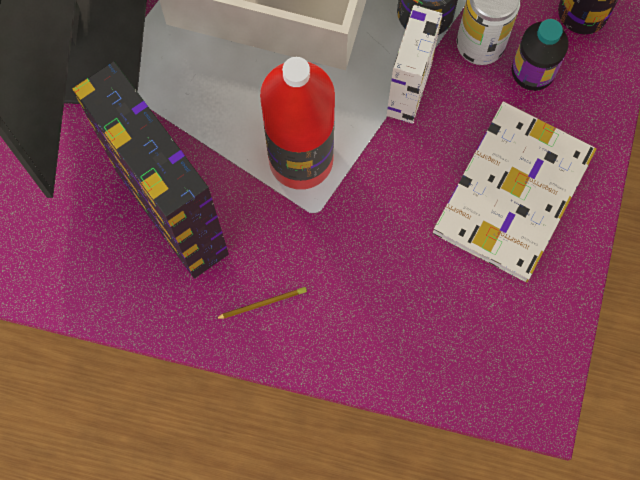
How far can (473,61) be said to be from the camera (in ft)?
5.545

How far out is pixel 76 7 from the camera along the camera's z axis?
1689 mm

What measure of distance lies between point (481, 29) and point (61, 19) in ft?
1.770

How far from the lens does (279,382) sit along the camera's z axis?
1.589 m

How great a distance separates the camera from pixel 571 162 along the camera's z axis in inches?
64.72

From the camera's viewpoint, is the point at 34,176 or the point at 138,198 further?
the point at 138,198

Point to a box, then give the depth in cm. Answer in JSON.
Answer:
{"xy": [413, 63], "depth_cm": 151.8}

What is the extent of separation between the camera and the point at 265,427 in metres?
2.260

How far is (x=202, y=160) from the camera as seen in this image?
1.667 metres

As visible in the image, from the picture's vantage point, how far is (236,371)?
5.227ft

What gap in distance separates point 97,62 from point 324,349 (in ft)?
1.660

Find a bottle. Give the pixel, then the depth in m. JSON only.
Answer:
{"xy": [540, 55], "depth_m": 1.595}

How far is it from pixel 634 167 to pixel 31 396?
1.230 metres

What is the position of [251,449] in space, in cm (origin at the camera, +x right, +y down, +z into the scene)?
(-12.6, 38.4, 225.0)

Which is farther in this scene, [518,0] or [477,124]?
[477,124]

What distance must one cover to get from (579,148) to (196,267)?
0.536 meters

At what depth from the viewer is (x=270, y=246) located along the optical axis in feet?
5.367

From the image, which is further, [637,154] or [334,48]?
[637,154]

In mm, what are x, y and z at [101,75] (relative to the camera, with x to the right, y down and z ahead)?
(-245, -184, 1374)
